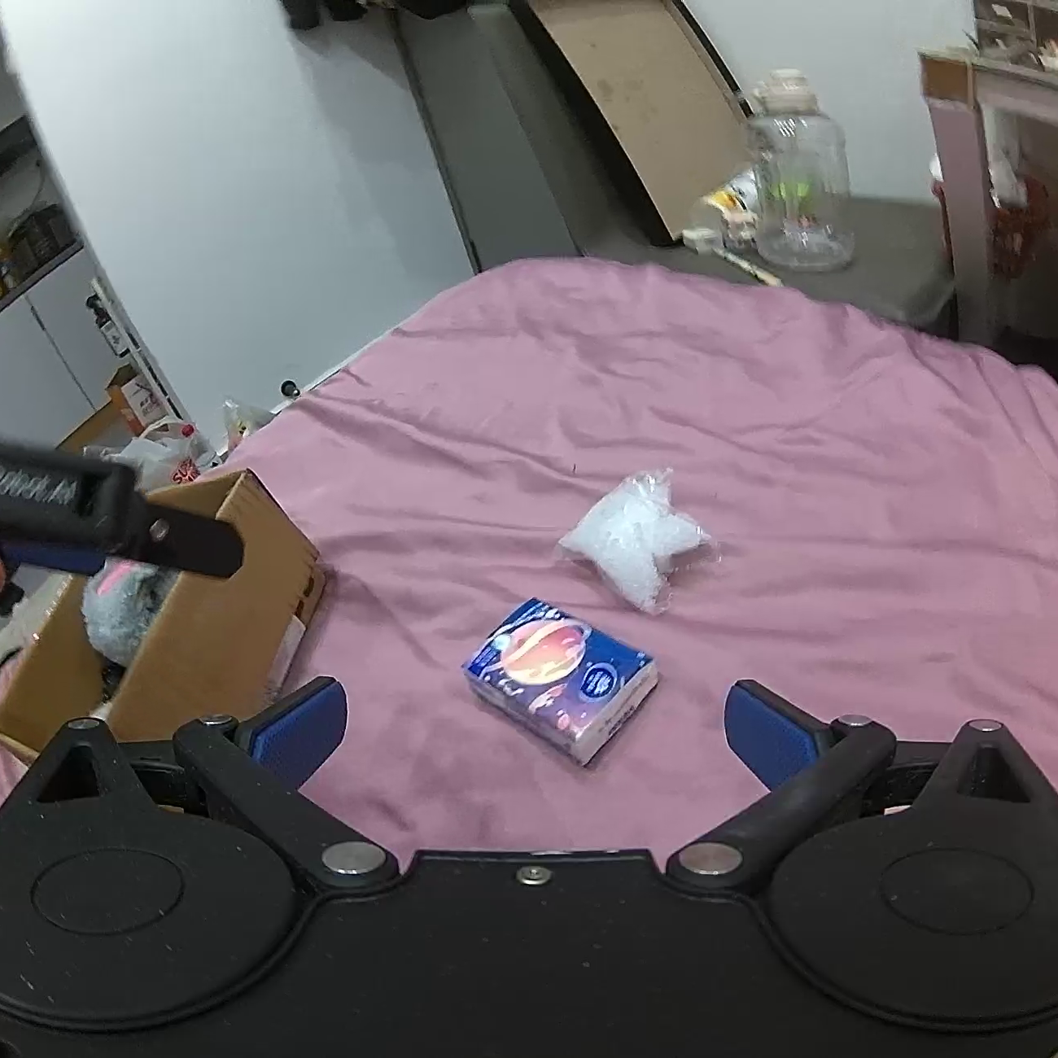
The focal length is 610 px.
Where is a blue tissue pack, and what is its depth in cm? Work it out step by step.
Position in the image: (561, 679)
Endpoints: (526, 727), (593, 628)
Apparent size = √((593 − 526)² + (727 − 628)²) = 120 px
Actual size ≈ 5.1 cm
Depth = focal length × actual size / apparent size = 610 × 5.1 / 120 = 25.9 cm
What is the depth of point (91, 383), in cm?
191.7
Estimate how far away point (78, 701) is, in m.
0.30
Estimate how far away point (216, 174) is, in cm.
105.6
